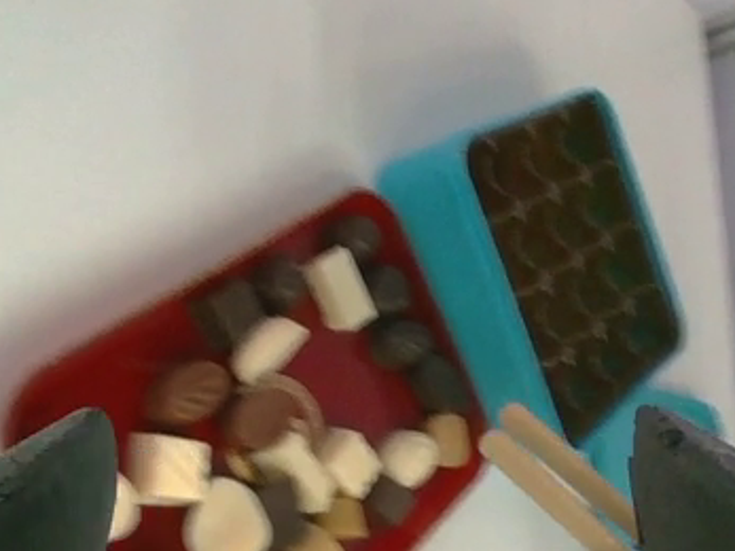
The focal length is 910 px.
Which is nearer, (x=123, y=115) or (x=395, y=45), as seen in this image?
(x=123, y=115)

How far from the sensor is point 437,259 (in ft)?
1.571

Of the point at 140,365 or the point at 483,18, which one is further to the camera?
the point at 483,18

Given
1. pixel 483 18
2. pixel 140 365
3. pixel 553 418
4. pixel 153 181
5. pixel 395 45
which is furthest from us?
pixel 483 18

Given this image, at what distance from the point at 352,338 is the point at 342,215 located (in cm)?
6.1

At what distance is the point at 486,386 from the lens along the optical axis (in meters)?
0.485

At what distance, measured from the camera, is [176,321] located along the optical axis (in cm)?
38.0

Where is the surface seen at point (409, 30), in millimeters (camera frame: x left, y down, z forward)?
(-25, -144, 545)

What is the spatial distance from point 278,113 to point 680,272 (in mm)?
428

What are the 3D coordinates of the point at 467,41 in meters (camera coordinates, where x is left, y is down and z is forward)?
(-0.064, -0.149, 0.588)

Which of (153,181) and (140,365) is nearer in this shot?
(140,365)

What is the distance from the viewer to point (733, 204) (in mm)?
886

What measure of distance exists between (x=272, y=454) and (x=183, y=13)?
0.204m

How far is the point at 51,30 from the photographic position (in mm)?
372

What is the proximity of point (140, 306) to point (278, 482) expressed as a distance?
0.093 m

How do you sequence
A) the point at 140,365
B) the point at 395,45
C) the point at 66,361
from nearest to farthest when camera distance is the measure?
the point at 66,361 → the point at 140,365 → the point at 395,45

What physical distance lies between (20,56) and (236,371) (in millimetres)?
152

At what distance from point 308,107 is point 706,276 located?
46.0 centimetres

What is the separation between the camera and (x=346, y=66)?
1.636ft

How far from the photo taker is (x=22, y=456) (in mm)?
118

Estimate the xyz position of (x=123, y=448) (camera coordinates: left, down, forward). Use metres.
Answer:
(0.095, 0.067, 0.352)

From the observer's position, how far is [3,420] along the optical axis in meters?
0.323

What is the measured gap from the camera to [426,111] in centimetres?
54.2
